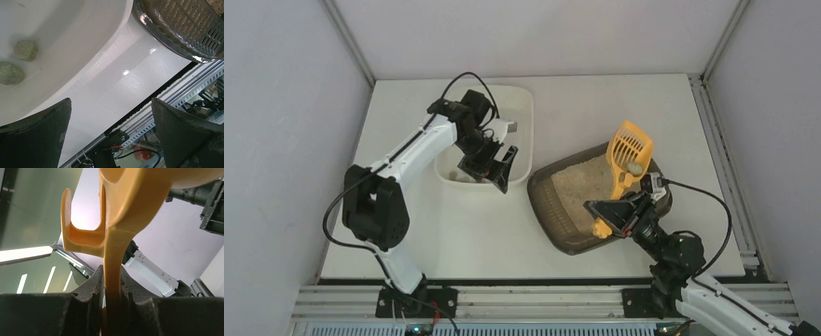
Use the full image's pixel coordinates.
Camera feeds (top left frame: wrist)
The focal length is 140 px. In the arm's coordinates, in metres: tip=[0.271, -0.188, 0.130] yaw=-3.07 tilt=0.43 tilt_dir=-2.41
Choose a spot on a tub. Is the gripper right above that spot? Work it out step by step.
Tub: pixel (77, 42)
Spot straight below the gripper: (88, 58)
Gap right in the picture ≈ -0.018 m
Gap up in the picture ≈ 0.038 m
Picture right, in the arm's axes = (cos(yaw), sin(yaw)) = (cos(-3.07), sin(-3.07)) = (-0.997, -0.072)
Picture up, in the arm's axes = (-sin(yaw), cos(yaw)) = (0.072, -0.997)
Move = gap right * picture right + gap up * picture up = -0.018 * (-0.997, -0.072) + 0.038 * (0.072, -0.997) = (0.021, -0.037) m
New position = tip + move = (0.271, -0.188) + (0.021, -0.037) = (0.292, -0.225) m
Length of the move = sqrt(0.021^2 + (-0.037)^2) = 0.043 m
Lined up (within 0.02 m)? 0.043 >= 0.02, so no
